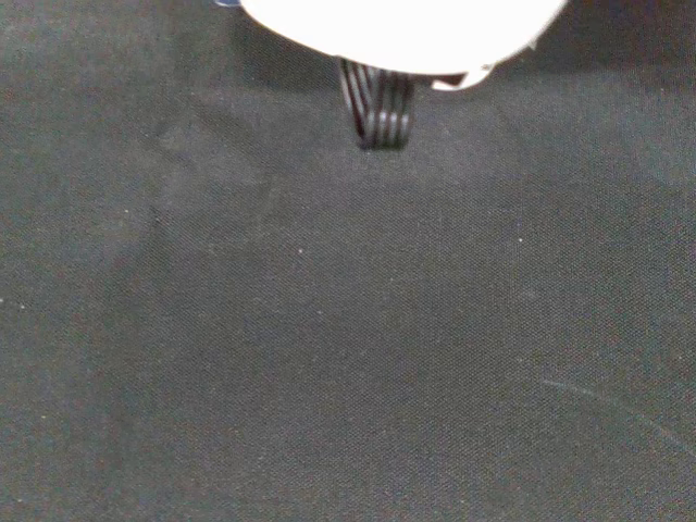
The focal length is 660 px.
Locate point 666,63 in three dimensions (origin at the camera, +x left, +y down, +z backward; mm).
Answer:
(-97, -61, -206)

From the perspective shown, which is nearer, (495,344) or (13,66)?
(495,344)

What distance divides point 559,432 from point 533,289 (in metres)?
0.040

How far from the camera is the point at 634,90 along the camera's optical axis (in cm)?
20.5

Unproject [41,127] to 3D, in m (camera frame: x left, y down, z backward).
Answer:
(0.097, -0.042, -0.210)

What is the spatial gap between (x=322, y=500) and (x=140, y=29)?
157 mm

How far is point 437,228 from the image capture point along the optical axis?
0.644 ft

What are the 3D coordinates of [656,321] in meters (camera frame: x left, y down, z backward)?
(-0.085, 0.017, -0.187)

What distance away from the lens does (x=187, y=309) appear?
0.193 metres

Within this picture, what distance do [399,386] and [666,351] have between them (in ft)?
0.243

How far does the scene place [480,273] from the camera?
19.2 centimetres

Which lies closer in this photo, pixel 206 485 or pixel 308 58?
pixel 206 485

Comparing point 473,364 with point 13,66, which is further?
point 13,66

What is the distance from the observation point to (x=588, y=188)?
0.197 meters

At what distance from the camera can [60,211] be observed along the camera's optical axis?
0.202 metres

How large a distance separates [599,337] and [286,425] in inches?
3.56

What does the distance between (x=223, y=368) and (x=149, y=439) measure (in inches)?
1.08

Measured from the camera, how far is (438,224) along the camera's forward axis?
0.645 ft

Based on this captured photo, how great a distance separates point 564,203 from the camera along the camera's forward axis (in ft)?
0.645

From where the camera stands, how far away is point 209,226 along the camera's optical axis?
0.199 meters

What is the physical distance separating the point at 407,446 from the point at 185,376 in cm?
6.5
